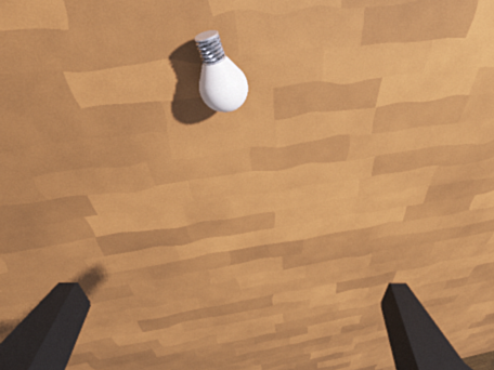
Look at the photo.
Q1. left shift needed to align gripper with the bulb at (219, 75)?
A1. Yes.

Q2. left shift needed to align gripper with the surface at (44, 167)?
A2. Yes.

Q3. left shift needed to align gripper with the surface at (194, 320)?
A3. Yes.

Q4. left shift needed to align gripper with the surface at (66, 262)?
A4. Yes.

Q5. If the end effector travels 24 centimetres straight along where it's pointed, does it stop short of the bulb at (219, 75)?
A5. No.

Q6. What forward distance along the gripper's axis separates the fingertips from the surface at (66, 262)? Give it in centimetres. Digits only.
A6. 10

